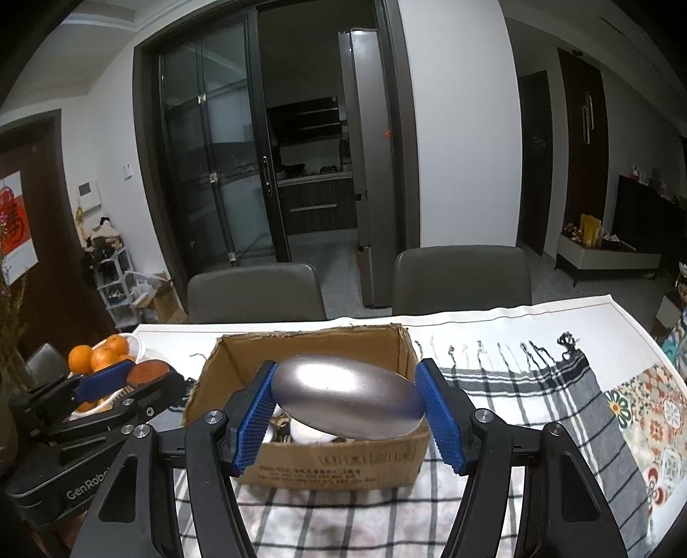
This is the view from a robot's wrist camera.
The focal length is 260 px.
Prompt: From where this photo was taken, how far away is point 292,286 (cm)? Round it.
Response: I'd estimate 59 centimeters.

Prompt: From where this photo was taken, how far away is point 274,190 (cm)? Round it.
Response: I'd estimate 131 centimeters.

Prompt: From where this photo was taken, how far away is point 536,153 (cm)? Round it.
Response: I'd estimate 202 centimeters.

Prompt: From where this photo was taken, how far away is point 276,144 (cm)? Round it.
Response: I'd estimate 298 centimeters.

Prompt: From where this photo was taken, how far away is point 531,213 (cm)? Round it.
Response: I'd estimate 237 centimeters.

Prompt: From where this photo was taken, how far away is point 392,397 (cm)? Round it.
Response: I'd estimate 9 centimeters.

